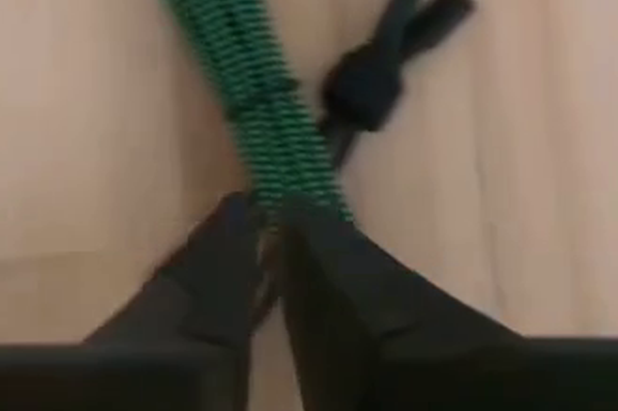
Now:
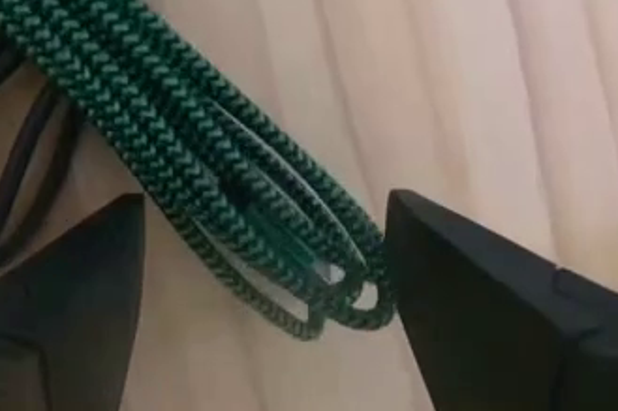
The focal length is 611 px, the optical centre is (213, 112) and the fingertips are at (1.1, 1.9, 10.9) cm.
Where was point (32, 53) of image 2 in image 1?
[269, 214]
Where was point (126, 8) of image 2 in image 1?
[329, 192]
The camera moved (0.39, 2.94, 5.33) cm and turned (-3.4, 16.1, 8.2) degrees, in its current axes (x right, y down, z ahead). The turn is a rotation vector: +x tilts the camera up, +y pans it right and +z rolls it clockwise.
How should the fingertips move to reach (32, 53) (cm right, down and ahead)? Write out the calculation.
In image 1: (269, 214)
Lens distortion: small
With the camera's turn undone = (269, 214) rotated by (3.4, -16.1, -8.2) degrees = (108, 181)
Shift in y = 181 - 53 = 128 px
Pixels from centre = 181 - 112 = 69 px
Depth = (focal length * move down - pixels from centre * move ahead) / shift = (611 * 2.94 - 69 * 5.33) / 128 = (1796.34 - 367.77) / 128 = 1428.57 / 128 = 11.2 cm
Right of the camera = (x - centre x) * depth / focal length = (32 - 213) * 11.2 / 611 = -3.3 cm
Down from the camera = (y - centre y) * depth / focal length = (53 - 112) * 11.2 / 611 = -1.1 cm
From the fingertips = (right, down, depth) - fingertips = (-3.3, -1.1, 11.2) - (1.1, 1.9, 10.9) = (-4.4, -3.0, 0.3) cm
Between the fingers? no
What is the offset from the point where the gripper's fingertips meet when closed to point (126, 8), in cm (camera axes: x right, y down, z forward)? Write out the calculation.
In image 1: (329, 192)
Lens distortion: small
With the camera's turn undone = (329, 192) rotated by (3.4, -16.1, -8.2) degrees = (164, 150)
Shift in y = 150 - 8 = 142 px
Pixels from centre = 150 - 112 = 38 px
Depth = (focal length * move down - pixels from centre * move ahead) / shift = (611 * 2.94 - 38 * 5.33) / 142 = (1796.34 - 202.54) / 142 = 1593.8 / 142 = 11.2 cm
Right of the camera = (x - centre x) * depth / focal length = (126 - 213) * 11.2 / 611 = -1.6 cm
Down from the camera = (y - centre y) * depth / focal length = (8 - 112) * 11.2 / 611 = -1.9 cm
From the fingertips = (right, down, depth) - fingertips = (-1.6, -1.9, 11.2) - (1.1, 1.9, 10.9) = (-2.7, -3.8, 0.3) cm
Between the fingers? no
